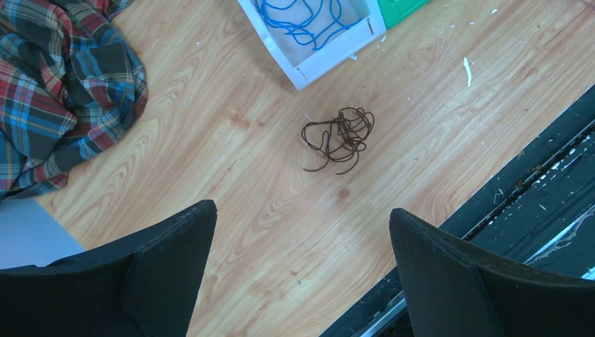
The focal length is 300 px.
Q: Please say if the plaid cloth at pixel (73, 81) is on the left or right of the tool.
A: left
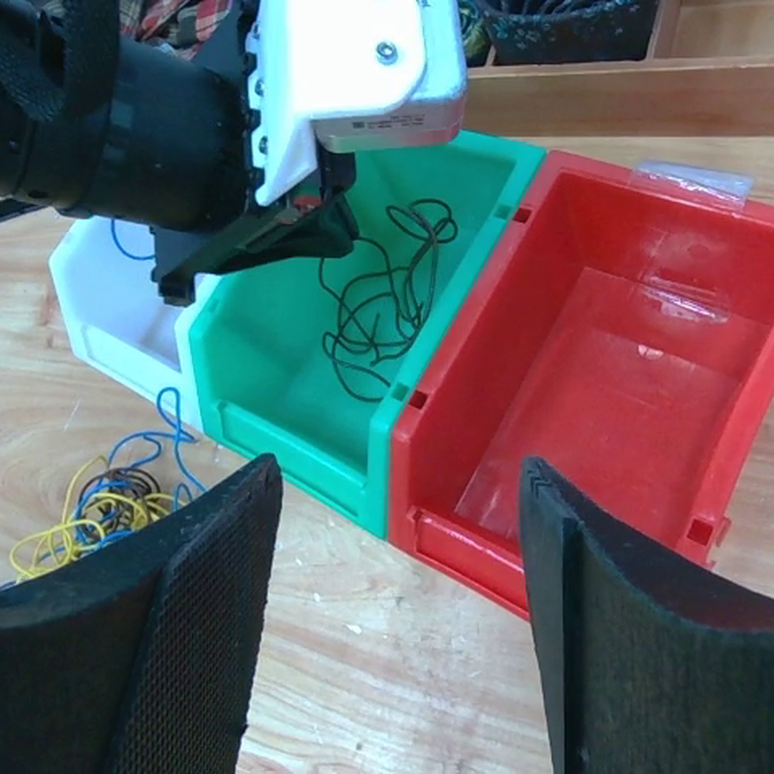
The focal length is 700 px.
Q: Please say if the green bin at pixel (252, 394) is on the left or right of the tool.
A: left
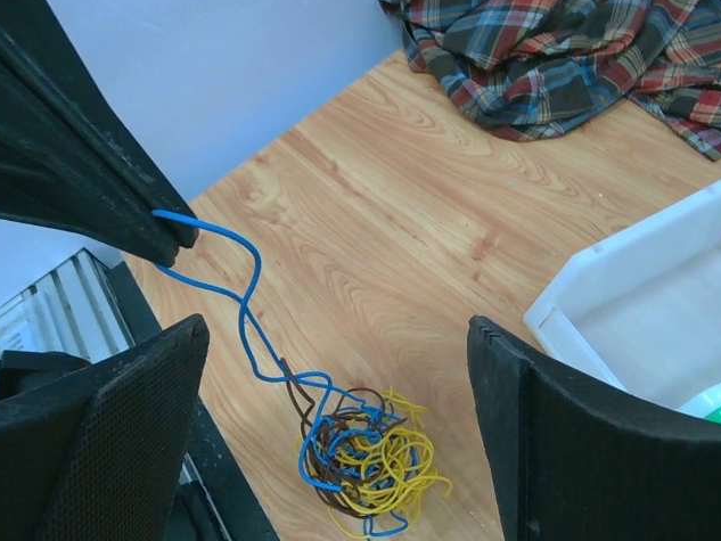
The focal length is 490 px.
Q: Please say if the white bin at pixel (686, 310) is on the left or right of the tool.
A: right
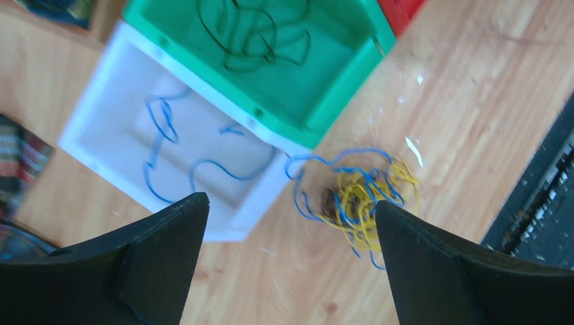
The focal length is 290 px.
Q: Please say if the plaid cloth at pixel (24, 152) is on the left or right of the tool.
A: left
